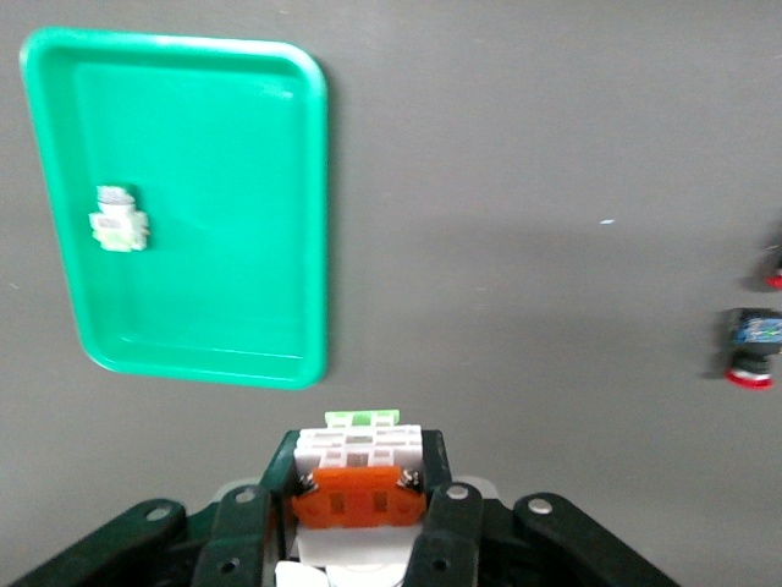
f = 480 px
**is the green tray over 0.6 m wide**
no

